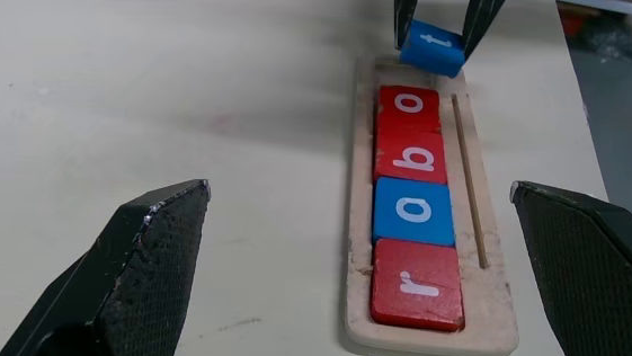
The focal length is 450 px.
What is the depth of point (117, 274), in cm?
6.2
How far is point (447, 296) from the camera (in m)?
0.161
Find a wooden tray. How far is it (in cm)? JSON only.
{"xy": [490, 336], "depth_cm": 15.8}
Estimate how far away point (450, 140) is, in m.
0.224
